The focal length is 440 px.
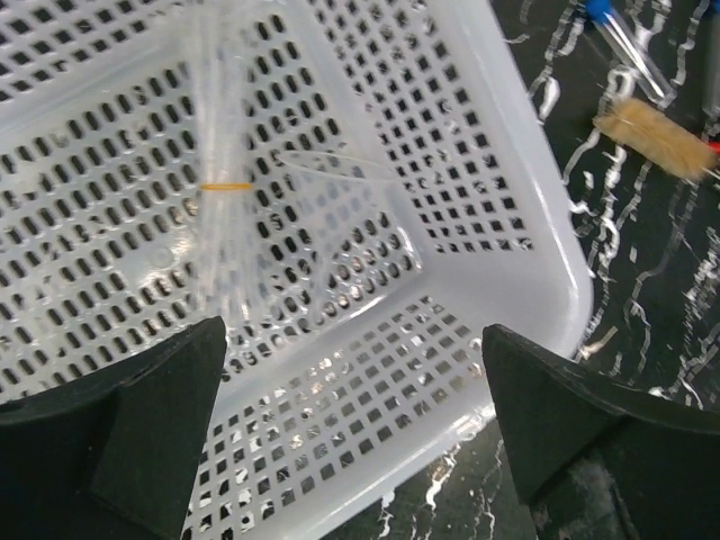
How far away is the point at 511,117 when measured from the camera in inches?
6.97

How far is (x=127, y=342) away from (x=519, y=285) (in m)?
0.219

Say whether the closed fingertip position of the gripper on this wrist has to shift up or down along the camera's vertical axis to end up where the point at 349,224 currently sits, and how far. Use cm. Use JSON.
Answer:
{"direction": "up", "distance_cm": 5.0}

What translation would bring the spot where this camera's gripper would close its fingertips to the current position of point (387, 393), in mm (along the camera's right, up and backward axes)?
(15, -41, -73)

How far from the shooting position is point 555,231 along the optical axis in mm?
190

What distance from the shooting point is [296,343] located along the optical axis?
27.4 cm

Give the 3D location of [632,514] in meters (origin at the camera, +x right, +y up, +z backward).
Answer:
(0.044, -0.039, -0.070)

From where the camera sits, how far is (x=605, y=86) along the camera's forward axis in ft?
0.983

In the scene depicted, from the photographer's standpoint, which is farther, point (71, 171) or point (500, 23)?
point (500, 23)

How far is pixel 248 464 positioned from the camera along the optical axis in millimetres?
223

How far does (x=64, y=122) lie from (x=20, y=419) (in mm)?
223

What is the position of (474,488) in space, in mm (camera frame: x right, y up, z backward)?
(84, -160, -325)

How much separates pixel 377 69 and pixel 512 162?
87 millimetres

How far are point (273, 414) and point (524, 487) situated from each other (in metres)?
0.164

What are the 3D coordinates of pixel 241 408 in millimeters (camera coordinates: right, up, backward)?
(-71, -80, -259)

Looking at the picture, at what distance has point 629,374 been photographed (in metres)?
0.340

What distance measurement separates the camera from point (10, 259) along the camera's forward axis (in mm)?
234

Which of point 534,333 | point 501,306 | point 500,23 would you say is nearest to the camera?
point 534,333

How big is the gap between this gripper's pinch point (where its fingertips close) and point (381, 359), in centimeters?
10.0

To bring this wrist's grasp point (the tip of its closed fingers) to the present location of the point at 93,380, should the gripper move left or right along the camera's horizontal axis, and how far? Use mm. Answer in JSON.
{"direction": "left", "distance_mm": 53}

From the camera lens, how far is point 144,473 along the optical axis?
0.091 m

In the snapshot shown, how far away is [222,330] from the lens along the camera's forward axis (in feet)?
0.476

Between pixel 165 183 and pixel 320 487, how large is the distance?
0.179 m

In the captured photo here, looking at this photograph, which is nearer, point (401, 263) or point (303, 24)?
point (303, 24)

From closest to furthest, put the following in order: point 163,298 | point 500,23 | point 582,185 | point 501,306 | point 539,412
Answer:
point 539,412 < point 501,306 < point 163,298 < point 500,23 < point 582,185

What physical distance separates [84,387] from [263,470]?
15.1 cm

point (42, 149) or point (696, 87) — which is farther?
point (696, 87)
